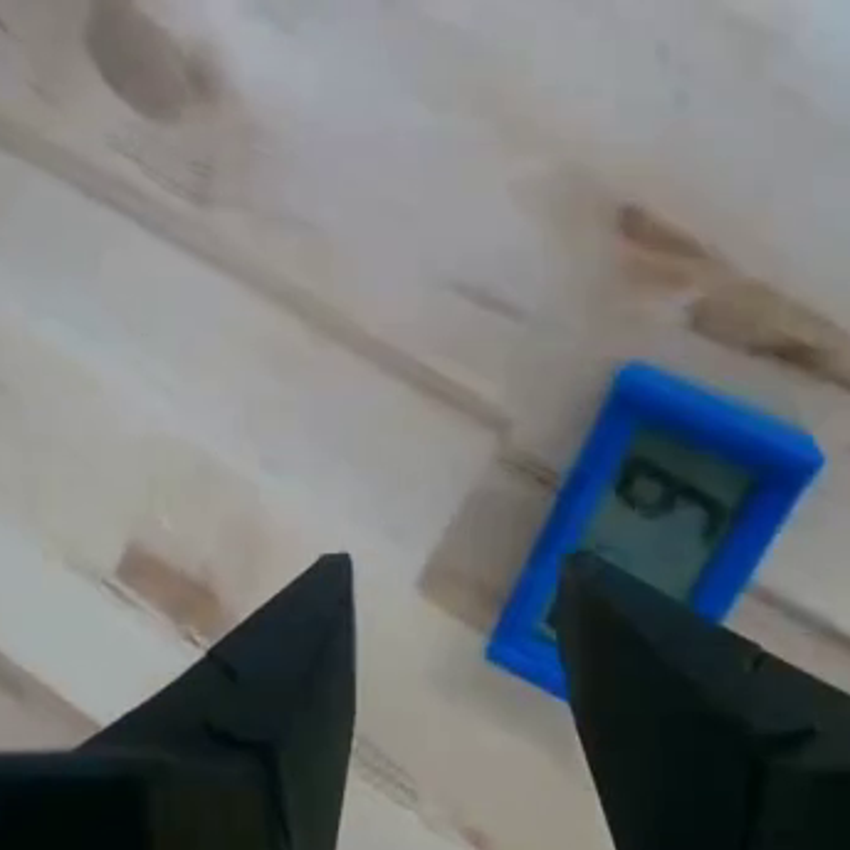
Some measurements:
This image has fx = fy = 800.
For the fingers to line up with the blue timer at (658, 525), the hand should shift 1.5 inches to the right.
